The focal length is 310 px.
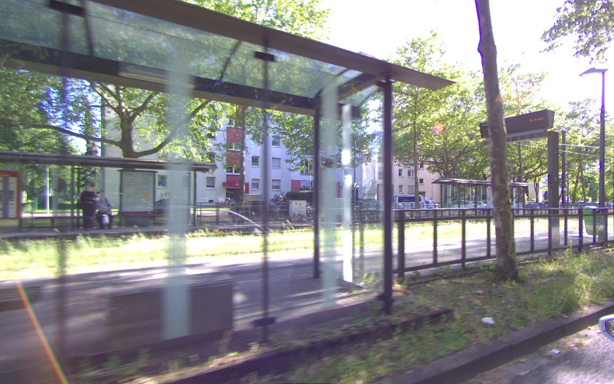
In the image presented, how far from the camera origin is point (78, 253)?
692 cm

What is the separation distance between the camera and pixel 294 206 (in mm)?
15378

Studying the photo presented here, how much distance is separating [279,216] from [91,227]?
7567mm

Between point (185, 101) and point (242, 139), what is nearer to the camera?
point (185, 101)

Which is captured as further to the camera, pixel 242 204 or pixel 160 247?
pixel 242 204

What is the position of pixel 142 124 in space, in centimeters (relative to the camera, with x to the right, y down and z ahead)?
(-1405, -562, 2654)

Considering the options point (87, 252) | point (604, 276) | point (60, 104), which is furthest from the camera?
point (87, 252)

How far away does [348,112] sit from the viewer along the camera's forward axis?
3775mm

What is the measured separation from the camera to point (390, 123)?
3.21 m

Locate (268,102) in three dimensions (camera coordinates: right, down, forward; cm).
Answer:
(-34, -72, 257)

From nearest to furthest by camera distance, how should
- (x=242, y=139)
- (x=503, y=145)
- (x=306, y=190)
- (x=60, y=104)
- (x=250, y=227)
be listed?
1. (x=60, y=104)
2. (x=503, y=145)
3. (x=250, y=227)
4. (x=242, y=139)
5. (x=306, y=190)

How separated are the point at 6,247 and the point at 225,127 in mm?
30643

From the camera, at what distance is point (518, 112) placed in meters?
7.84

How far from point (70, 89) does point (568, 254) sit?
803 centimetres

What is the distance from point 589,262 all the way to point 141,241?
949 cm

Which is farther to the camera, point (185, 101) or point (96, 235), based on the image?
point (96, 235)

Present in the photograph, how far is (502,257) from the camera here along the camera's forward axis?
4.67 m

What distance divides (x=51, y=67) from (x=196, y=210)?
40.3 ft

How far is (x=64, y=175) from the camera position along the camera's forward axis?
76.2 inches

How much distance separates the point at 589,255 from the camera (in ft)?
20.9

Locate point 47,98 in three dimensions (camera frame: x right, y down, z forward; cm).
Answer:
(-151, -53, 181)

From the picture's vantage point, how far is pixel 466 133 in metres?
35.7

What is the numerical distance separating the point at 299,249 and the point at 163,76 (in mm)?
6524
